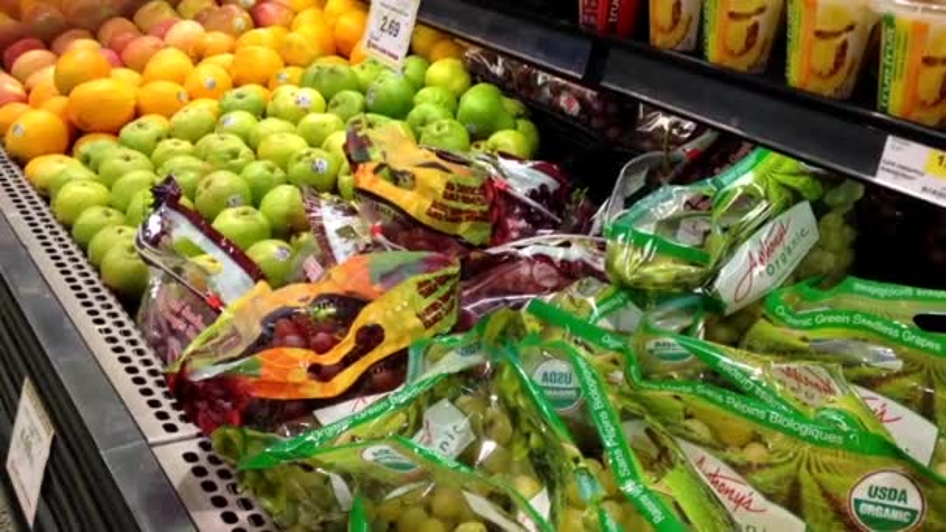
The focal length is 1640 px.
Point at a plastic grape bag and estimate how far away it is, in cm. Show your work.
Location: (319, 336)
Endpoints: (176, 392), (456, 283)
Span in the image = √((456 − 176)² + (392 − 283)²) = 300 px
Real span ≈ 25.8 cm
Depth = focal length × real span ÷ span in the image = 1640 × 25.8 ÷ 300 = 141.0 cm
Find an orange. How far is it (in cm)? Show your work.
Location: (101, 105)
Endpoints: (69, 111), (134, 100)
Span in the image = √((134 − 69)² + (111 − 100)²) = 66 px
Real span ≈ 8.7 cm
Depth = focal length × real span ÷ span in the image = 1640 × 8.7 ÷ 66 = 216.2 cm
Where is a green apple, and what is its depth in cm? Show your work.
Location: (243, 226)
Endpoints: (213, 220), (271, 232)
Span in the image = √((271 − 213)² + (232 − 220)²) = 59 px
Real span ≈ 6.4 cm
Depth = focal length × real span ÷ span in the image = 1640 × 6.4 ÷ 59 = 177.9 cm
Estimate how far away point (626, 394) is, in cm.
126.8
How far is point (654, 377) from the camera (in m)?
1.278
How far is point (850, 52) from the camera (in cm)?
126.6
